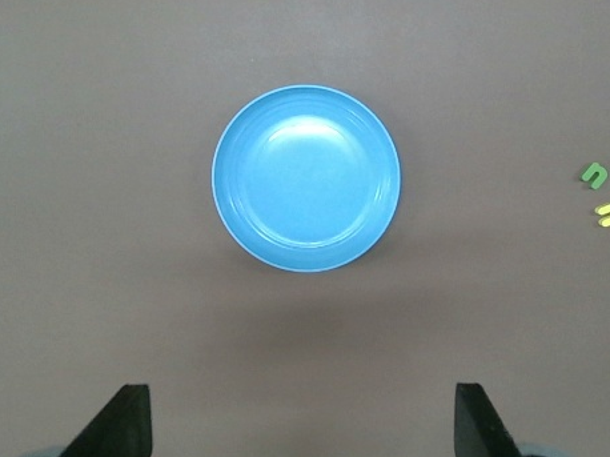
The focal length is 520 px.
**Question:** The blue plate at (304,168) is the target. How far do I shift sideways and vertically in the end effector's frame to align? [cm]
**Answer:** left 2.6 and up 6.2

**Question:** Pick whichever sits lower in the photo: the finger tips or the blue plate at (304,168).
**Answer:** the finger tips

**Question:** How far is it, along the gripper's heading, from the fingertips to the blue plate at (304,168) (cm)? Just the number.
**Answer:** 39.9

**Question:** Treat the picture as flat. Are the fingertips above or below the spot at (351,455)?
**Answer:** above

